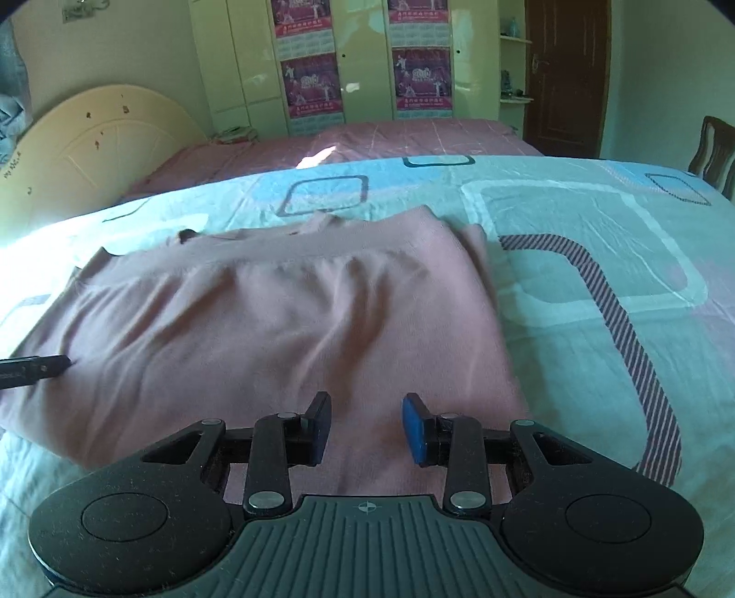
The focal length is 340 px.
For the bedsheet @ (597, 258) and the garment @ (276, 331), whose distance to the camera is larger? the bedsheet
What's the z-distance of the spot at pixel (267, 207) from the camera? Report lengths in cm. 40.4 centimeters
Can you tell how far the spot at pixel (135, 222) is from the camera? Report lengths in cm. 45.4 centimeters
what is distance of the spot at pixel (240, 38) to the camera
Report lengths in cm. 166.2 centimeters
Of the two, the spot at pixel (521, 145) and the spot at pixel (315, 93), which is closest to the camera? the spot at pixel (521, 145)
Camera-to-spot at pixel (320, 120) range? Report lengths in cm. 213.2 centimeters
Give me the depth of the spot at pixel (529, 91). Report lengths in cm. 217.4 centimeters
